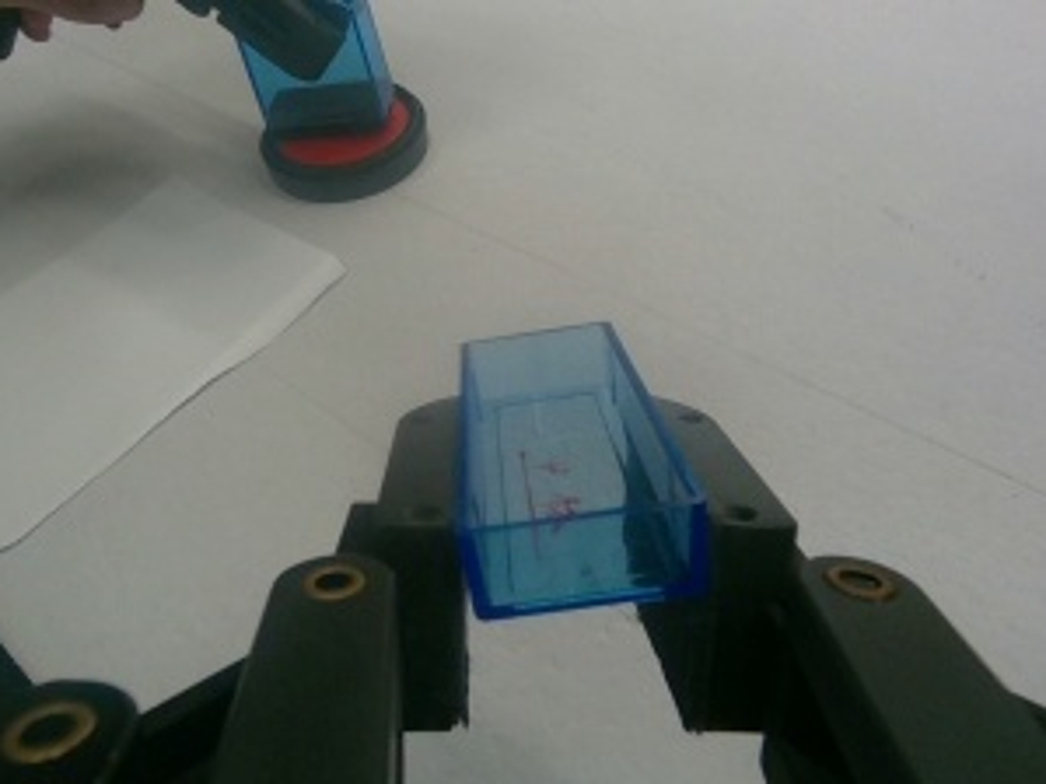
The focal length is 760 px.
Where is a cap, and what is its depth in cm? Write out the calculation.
Location: (575, 474)
Edges: (459, 481), (681, 455)
Apparent size = √((681 − 459)² + (481 − 455)²) = 224 px
Real size ≈ 2.5 cm
Distance = focal length × real size ÷ apparent size = 760 × 2.5 ÷ 224 = 8.5 cm
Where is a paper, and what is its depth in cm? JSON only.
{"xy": [99, 344], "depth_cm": 26.8}
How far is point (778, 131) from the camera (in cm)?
29.6
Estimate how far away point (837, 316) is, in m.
0.239
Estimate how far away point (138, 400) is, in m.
0.251
